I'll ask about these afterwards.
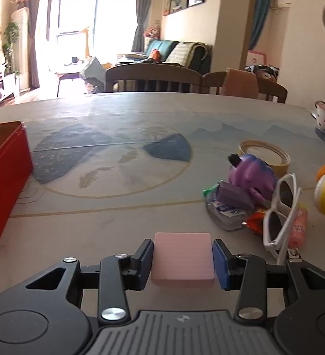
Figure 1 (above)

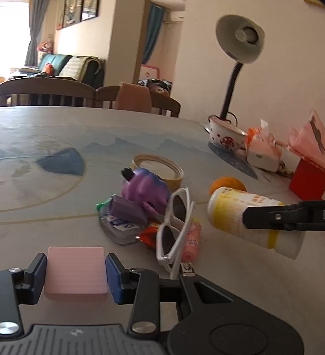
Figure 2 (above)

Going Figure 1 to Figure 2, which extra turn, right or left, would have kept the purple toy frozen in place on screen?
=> left
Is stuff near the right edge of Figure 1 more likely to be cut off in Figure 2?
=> no
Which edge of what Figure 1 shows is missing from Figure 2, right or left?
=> left
